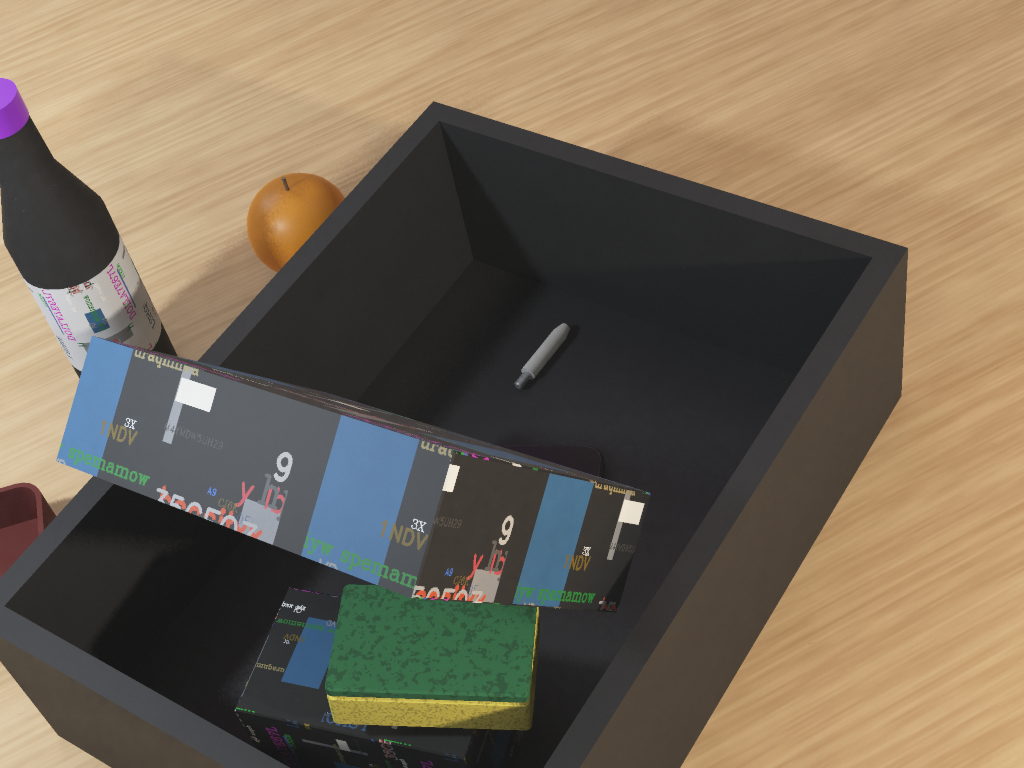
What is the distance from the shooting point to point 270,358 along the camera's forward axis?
0.880 m

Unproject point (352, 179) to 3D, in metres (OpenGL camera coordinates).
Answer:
(-0.110, 0.141, -1.104)

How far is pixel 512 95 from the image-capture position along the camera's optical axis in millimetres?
1135

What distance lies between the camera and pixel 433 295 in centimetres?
100.5

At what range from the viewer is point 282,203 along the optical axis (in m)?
1.007

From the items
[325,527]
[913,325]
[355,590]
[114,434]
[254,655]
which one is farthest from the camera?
[913,325]

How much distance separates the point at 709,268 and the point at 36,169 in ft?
1.222

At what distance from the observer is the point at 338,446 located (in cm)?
63.0

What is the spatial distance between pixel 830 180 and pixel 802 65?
4.60 inches

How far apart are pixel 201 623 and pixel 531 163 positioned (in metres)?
0.319

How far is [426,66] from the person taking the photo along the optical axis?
1171 millimetres

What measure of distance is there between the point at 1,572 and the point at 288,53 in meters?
0.471

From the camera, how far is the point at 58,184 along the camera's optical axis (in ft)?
2.882

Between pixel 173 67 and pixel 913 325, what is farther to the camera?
pixel 173 67

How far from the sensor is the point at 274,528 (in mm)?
640

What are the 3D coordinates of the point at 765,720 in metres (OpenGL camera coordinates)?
(0.126, -0.167, -0.797)

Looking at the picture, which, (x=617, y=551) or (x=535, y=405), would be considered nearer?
(x=617, y=551)
